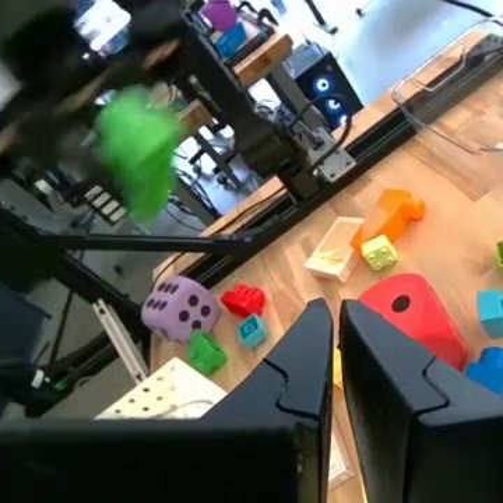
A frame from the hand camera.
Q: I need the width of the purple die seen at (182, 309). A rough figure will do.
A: 10 cm
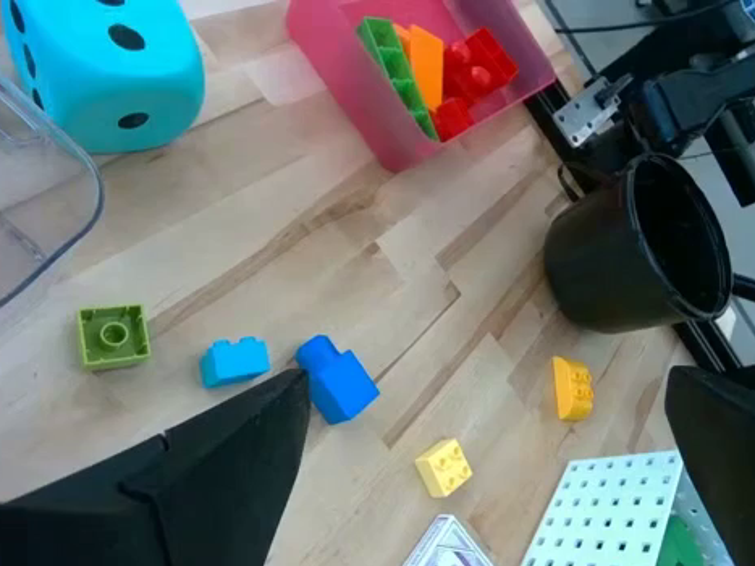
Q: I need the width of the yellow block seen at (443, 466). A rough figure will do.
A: 4 cm
